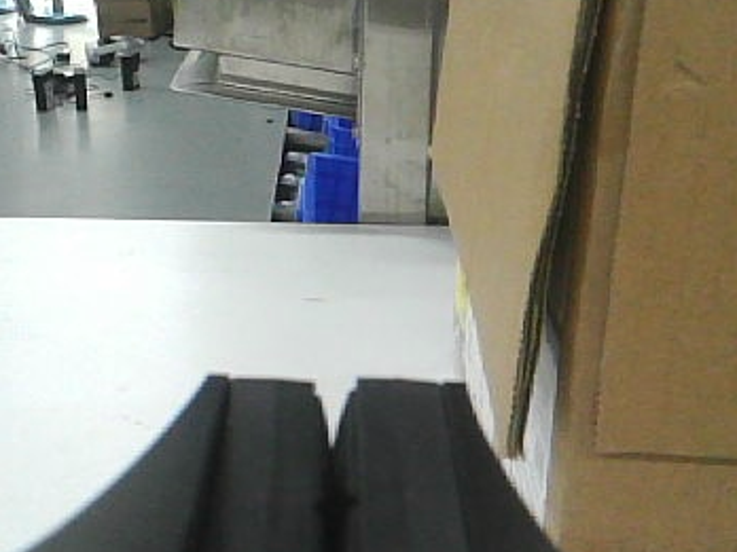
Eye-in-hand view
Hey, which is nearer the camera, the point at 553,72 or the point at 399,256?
The point at 553,72.

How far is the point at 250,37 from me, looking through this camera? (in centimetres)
73.5 cm.

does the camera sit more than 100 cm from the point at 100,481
No.

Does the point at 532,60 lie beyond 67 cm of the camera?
No.

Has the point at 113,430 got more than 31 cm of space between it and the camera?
Yes.

